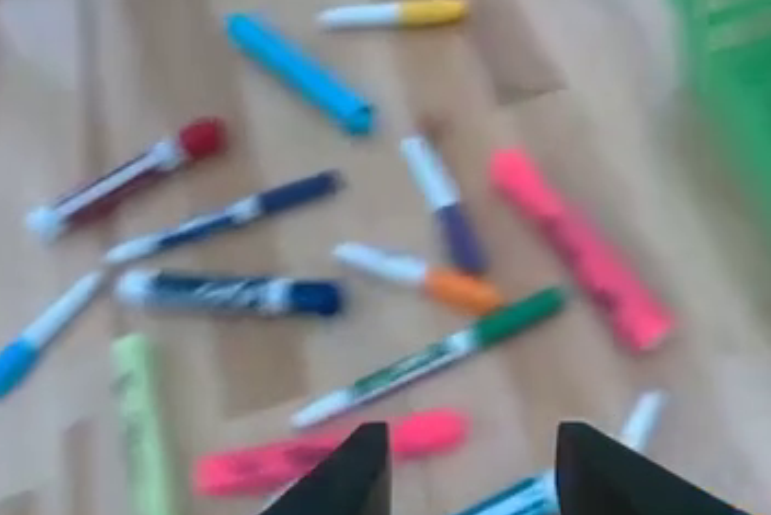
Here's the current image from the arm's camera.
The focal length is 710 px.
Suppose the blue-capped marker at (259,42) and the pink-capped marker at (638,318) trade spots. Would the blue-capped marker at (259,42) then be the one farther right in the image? Yes.
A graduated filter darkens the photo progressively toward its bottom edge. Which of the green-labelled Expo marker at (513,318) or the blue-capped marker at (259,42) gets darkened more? The green-labelled Expo marker.
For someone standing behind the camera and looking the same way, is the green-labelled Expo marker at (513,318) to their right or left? Right.
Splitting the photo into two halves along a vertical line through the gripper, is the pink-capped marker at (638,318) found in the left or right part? Right.
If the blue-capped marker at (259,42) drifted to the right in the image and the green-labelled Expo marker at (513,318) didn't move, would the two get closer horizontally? Yes.
